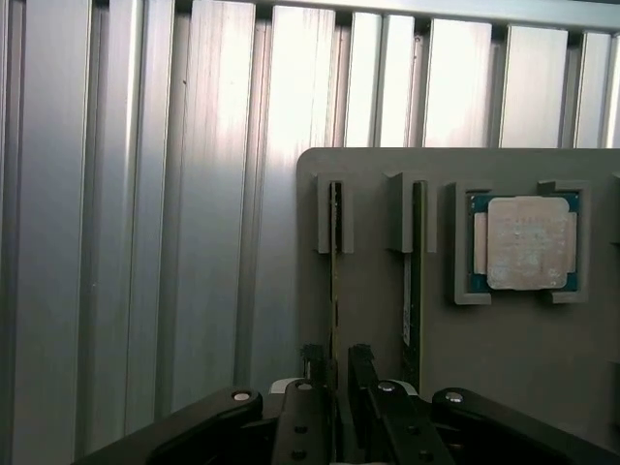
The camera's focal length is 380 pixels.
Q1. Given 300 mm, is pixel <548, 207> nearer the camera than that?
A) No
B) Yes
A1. B) Yes

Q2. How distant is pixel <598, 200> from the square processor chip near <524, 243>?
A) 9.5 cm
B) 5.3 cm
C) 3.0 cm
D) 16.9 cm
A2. B) 5.3 cm

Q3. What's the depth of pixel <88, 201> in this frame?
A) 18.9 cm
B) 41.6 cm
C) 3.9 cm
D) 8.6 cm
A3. A) 18.9 cm

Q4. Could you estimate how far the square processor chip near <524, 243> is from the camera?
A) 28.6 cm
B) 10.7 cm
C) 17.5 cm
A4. C) 17.5 cm

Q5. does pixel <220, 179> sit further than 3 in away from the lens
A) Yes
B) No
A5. A) Yes

